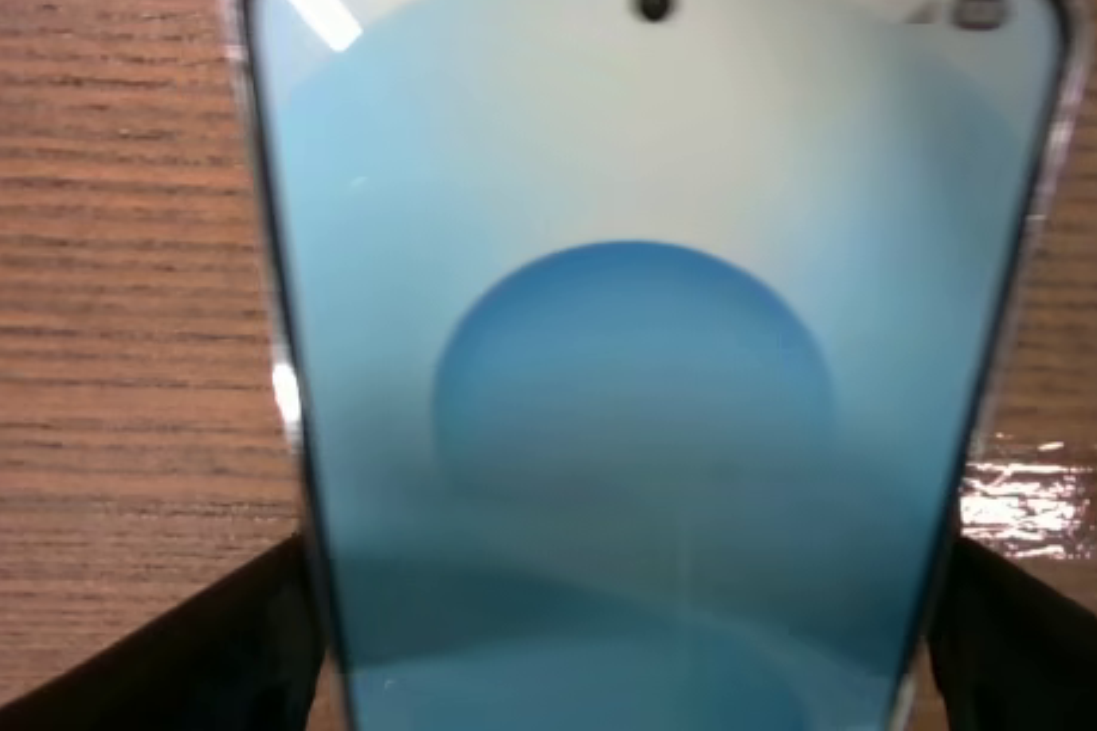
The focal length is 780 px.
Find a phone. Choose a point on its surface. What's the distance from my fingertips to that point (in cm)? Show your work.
Where the fingertips would meet: at (629, 577), depth ≈ 9.5 cm
Phone: at (660, 154), depth ≈ 6.5 cm
Forward = object depth - fingertip depth = 6.5 - 9.5 = -3.0 cm
Right of the fingertips ≈ 0.3 cm
Down from the fingertips ≈ -4.6 cm
Straight-line distance = √(forward² + right² + down²) = √((-3.0)² + 0.3² + (-4.6)²) = 5.5 cm
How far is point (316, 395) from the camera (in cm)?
7.5
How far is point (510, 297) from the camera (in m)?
0.071
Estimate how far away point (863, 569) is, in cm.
8.4
